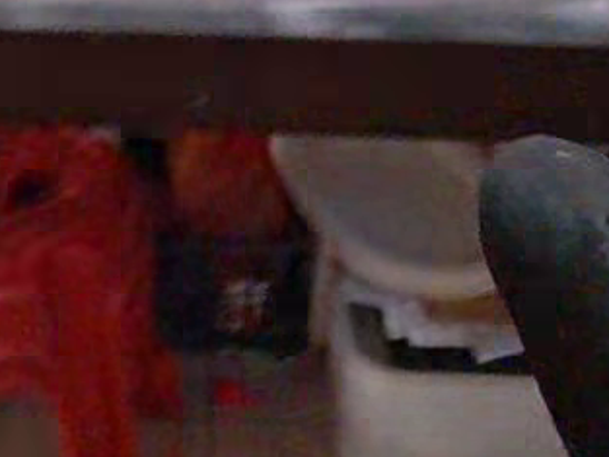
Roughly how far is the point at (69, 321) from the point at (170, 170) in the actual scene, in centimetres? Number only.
41.6

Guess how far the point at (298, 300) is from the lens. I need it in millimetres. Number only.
1046

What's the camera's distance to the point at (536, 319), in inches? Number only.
3.6

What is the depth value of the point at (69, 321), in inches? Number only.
22.9

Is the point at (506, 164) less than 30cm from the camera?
Yes

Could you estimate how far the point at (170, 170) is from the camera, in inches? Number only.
38.3

